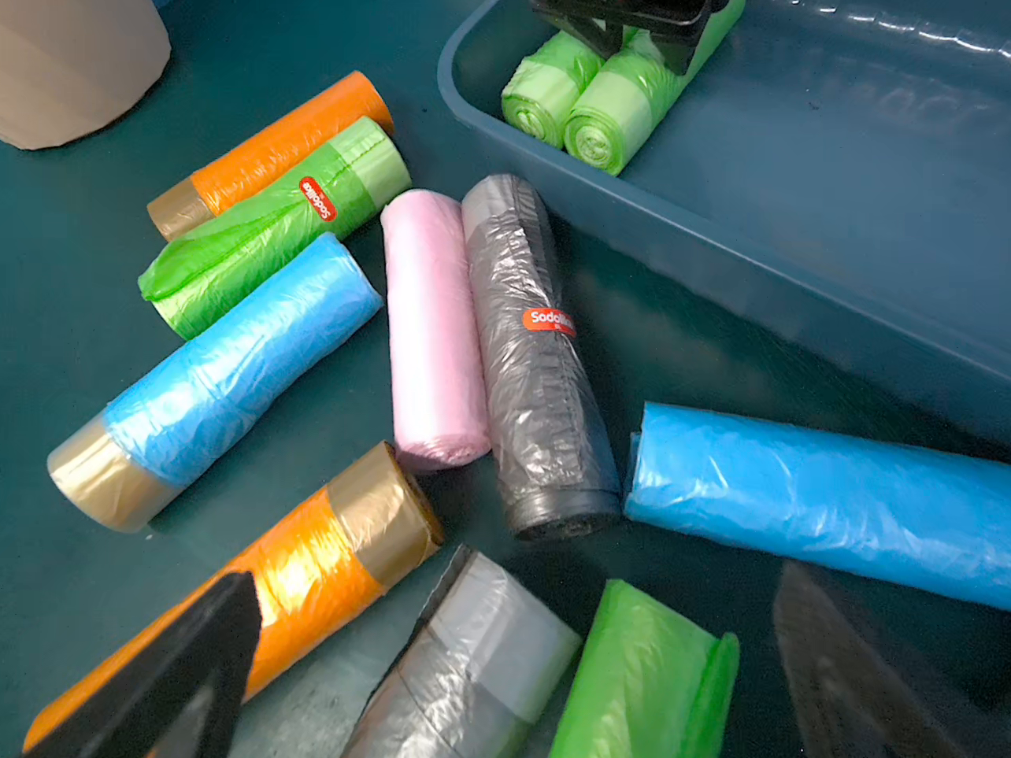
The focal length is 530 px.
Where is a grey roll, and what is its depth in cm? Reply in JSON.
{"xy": [561, 491], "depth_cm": 19.1}
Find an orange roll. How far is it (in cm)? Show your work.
Location: (267, 157)
Edge pixels: (148, 211), (381, 98)
Apparent span = √((381 - 148)² + (211 - 98)²) = 259 px
Physical span ≈ 15.1 cm
Distance = focal length · physical span / apparent span = 530 · 15.1 / 259 = 30.9 cm
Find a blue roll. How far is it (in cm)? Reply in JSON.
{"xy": [193, 405], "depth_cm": 24.1}
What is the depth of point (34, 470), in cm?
28.6
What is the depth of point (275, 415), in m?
0.276
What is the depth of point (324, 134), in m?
0.327
